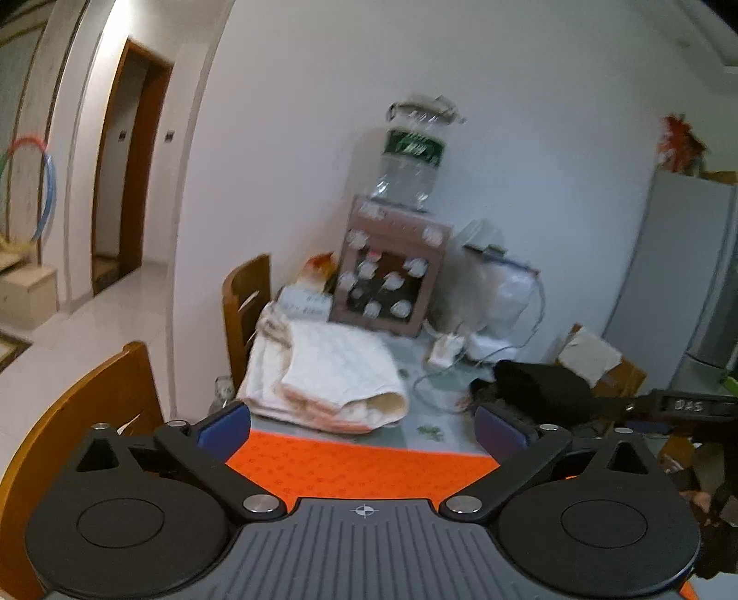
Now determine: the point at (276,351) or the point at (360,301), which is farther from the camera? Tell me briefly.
The point at (360,301) is deeper.

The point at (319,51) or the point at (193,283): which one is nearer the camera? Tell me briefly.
The point at (319,51) is closest.

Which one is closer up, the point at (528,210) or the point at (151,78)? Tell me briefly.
The closer one is the point at (528,210).

